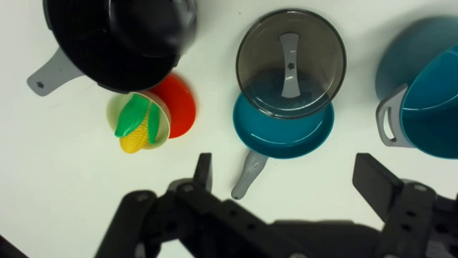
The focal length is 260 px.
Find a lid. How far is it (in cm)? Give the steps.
Position in the image: (291, 64)
Edge pixels: (236, 64), (345, 64)
Apparent span = 345 - 236 = 109 px
Physical span ≈ 11.4 cm
Depth = focal length × physical span / apparent span = 260 × 11.4 / 109 = 27.2 cm
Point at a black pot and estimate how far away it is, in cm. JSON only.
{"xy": [87, 61], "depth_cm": 25.4}
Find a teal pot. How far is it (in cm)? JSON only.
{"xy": [400, 68], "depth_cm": 23.1}
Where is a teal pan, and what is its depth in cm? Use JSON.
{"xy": [282, 141], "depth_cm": 34.5}
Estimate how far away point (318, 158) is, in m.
0.36
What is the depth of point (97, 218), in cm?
50.2
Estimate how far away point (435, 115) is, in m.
0.29
